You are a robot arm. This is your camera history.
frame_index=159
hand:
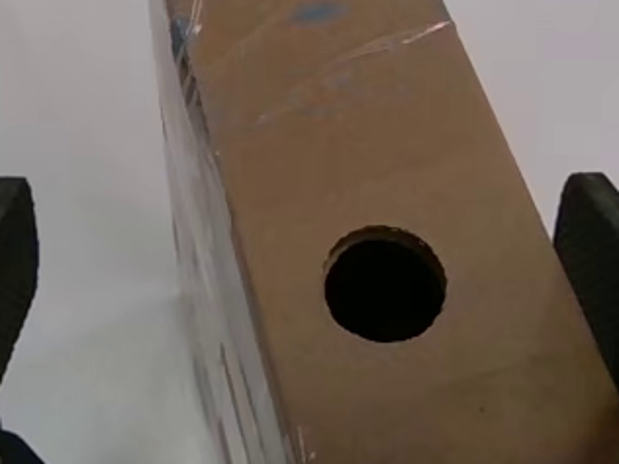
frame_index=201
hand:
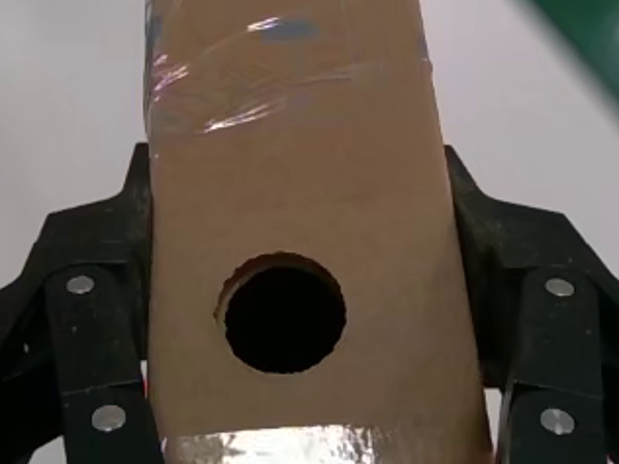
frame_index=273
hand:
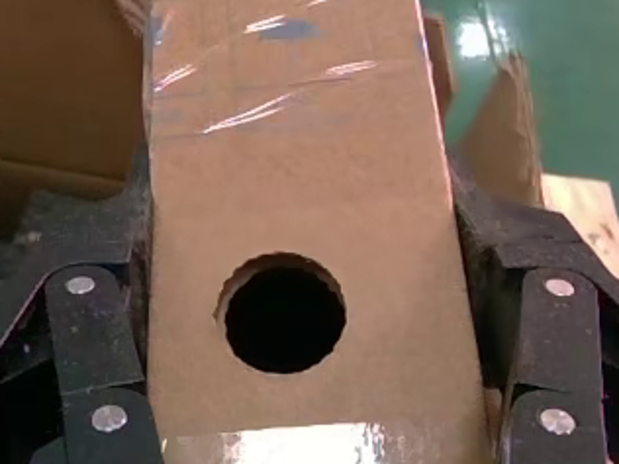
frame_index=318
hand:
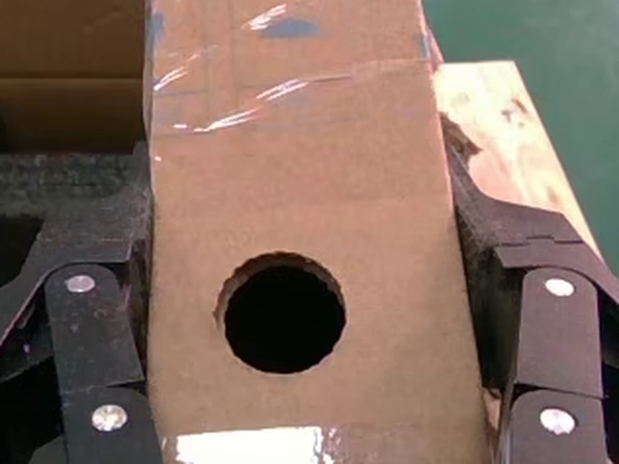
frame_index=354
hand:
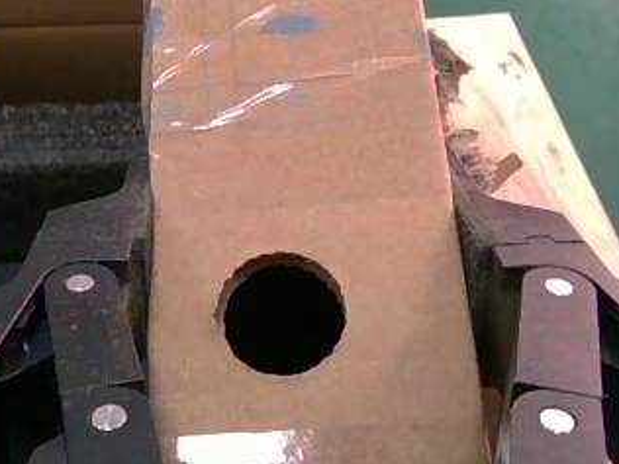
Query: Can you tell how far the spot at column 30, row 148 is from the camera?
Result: About 374 mm.
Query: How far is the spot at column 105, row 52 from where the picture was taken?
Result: About 433 mm.
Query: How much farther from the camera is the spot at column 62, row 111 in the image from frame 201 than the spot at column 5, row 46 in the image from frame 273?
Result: 146 mm.
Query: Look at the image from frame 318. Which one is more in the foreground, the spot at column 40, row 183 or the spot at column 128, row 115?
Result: The spot at column 40, row 183.
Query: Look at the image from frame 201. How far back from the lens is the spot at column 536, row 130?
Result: About 567 mm.
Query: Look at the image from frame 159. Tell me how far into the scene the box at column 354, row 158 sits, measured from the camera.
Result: About 143 mm.
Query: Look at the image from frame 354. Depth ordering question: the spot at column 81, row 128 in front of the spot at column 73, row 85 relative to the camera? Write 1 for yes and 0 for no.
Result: 1
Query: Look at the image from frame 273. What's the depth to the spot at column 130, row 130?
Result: About 423 mm.
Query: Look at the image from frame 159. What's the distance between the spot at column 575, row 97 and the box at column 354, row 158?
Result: About 326 mm.
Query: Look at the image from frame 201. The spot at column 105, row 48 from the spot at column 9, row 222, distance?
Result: About 144 mm.
